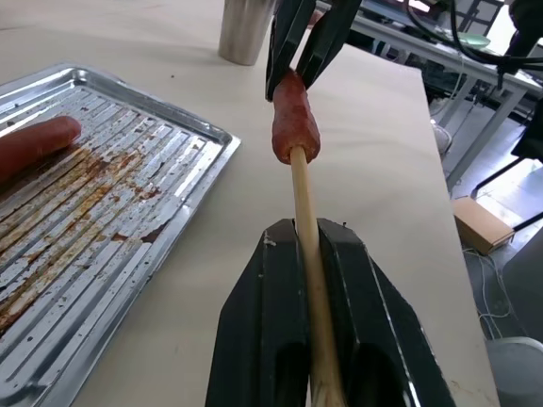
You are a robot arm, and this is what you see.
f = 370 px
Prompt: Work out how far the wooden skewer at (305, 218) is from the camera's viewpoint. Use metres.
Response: Estimated at 0.094m.

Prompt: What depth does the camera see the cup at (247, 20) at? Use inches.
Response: Maybe 16.1in.

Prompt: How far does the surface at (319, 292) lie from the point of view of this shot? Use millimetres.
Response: That's 72mm.

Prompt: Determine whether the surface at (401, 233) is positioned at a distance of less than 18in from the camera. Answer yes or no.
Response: yes

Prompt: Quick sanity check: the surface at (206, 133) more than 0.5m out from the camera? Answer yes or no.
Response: no

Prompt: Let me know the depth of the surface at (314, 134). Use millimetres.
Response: Around 130mm.

